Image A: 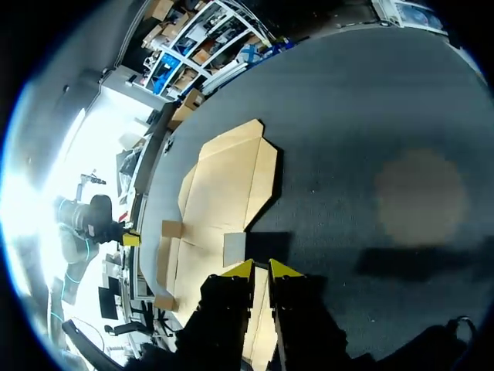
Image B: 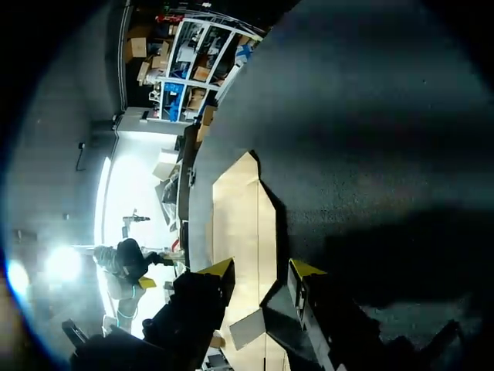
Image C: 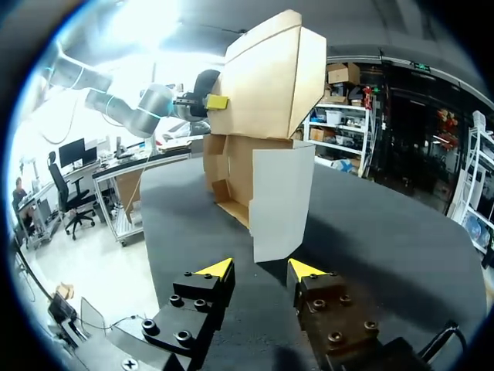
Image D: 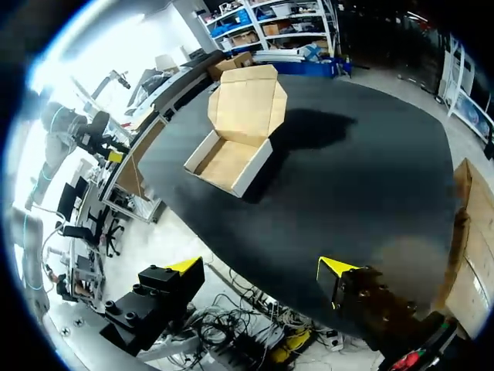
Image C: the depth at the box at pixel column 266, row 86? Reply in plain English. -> Relative to the camera, the box at pixel column 266, row 86 sits at a depth of 5.9 inches.
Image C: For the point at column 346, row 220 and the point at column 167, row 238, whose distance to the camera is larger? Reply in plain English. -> Of the point at column 346, row 220 and the point at column 167, row 238, the one with the larger depth is the point at column 346, row 220.
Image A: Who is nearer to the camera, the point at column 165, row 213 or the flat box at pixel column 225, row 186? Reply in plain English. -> Of the two, the point at column 165, row 213 and the flat box at pixel column 225, row 186, the one nearest the camera is the flat box at pixel column 225, row 186.
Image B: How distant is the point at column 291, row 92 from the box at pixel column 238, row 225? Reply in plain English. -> The vector from the box at pixel column 238, row 225 to the point at column 291, row 92 has a length of 6.9 inches.
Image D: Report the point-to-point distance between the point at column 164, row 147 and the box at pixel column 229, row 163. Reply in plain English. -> The distance from the point at column 164, row 147 to the box at pixel column 229, row 163 is 16.8 inches.
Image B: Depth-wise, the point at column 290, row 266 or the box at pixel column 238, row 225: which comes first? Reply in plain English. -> Looking at the point at column 290, row 266 and the box at pixel column 238, row 225, the camera sits closer to the point at column 290, row 266.
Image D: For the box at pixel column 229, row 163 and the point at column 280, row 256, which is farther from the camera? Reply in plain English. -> Of the box at pixel column 229, row 163 and the point at column 280, row 256, the one farther from the camera is the box at pixel column 229, row 163.
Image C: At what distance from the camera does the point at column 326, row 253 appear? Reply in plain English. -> The range from the camera to the point at column 326, row 253 is 8.1 inches.
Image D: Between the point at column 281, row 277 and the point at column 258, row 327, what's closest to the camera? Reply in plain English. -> Of the point at column 281, row 277 and the point at column 258, row 327, the lower depth value goes to the point at column 281, row 277.
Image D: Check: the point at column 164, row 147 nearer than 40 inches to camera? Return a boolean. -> true
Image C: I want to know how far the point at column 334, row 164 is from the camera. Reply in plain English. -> The depth at the point at column 334, row 164 is 88.2 inches.
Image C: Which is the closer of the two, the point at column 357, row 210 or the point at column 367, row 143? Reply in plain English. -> Between the point at column 357, row 210 and the point at column 367, row 143, the lens is nearest to the point at column 357, row 210.
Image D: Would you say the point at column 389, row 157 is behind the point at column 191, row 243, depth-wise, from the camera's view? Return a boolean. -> false
